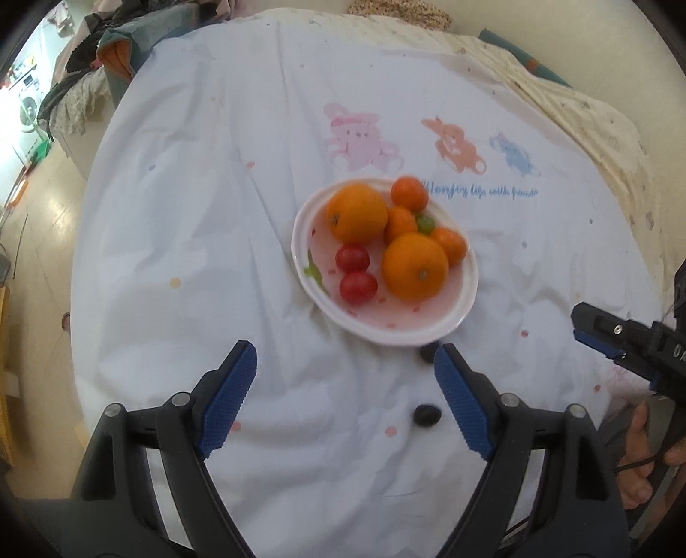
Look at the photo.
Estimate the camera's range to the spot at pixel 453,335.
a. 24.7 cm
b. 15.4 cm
a. 24.7 cm
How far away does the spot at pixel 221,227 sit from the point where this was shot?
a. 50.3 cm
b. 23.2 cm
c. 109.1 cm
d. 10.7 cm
b. 23.2 cm
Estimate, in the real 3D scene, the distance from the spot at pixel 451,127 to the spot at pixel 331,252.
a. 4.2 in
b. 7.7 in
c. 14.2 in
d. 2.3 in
c. 14.2 in
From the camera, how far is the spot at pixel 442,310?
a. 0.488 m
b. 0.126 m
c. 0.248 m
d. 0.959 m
c. 0.248 m
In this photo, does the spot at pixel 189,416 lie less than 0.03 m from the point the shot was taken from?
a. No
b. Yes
a. No
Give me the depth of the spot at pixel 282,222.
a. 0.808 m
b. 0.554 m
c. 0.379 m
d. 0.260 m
d. 0.260 m
